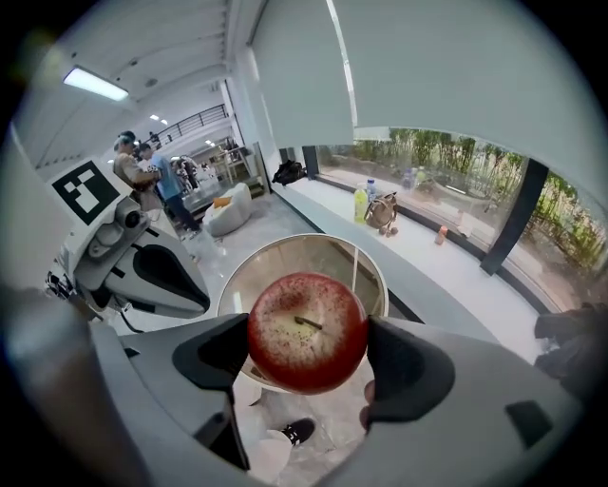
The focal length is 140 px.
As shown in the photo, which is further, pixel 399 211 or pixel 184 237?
pixel 184 237

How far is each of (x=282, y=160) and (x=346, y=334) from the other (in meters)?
2.734

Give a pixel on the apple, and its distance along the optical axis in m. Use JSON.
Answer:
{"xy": [306, 332], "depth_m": 0.062}

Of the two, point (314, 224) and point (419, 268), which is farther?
point (314, 224)

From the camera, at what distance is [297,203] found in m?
1.632

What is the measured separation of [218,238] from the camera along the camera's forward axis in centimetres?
191.1

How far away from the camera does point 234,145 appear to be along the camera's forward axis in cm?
638.0

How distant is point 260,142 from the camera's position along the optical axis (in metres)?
2.056

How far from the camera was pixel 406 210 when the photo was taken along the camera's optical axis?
29.92 inches

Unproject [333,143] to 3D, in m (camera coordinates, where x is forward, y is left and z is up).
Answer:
(0.929, -0.216, 0.752)

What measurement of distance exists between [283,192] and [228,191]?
1041 millimetres

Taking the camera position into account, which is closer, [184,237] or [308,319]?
[308,319]

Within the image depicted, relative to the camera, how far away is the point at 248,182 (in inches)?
123.17

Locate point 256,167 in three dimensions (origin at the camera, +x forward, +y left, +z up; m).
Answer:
(3.237, 1.216, 1.906)

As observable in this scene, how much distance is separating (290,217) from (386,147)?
1.381m

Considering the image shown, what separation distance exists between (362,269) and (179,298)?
0.570 meters

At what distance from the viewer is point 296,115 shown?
1.138 m

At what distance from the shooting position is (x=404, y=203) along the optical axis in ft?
2.607
